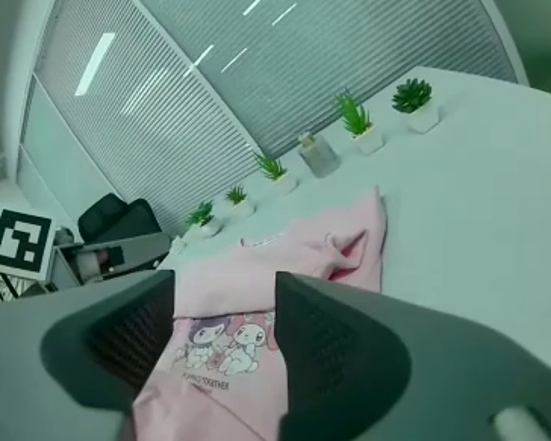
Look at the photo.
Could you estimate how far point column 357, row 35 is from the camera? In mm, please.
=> It's 645mm away.
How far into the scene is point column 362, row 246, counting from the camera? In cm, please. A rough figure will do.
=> Its depth is about 26cm.
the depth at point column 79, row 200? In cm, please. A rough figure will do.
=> Maybe 162cm.
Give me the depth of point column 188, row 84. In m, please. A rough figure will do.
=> 0.85m, roughly.
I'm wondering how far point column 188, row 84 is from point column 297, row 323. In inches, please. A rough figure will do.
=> My estimate is 42in.
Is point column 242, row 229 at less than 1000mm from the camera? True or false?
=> True
